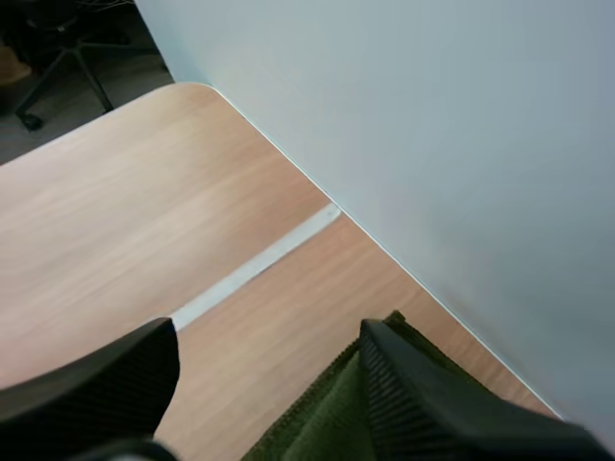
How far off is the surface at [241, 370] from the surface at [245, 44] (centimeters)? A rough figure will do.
Around 18 cm.
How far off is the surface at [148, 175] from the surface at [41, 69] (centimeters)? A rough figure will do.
Around 193 cm.
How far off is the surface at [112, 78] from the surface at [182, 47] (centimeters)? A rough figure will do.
Around 160 cm.
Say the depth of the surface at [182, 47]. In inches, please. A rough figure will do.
13 in or so.
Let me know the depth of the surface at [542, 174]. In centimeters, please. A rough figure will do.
The depth is 10 cm.
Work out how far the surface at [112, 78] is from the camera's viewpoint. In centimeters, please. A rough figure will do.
Depth: 164 cm.
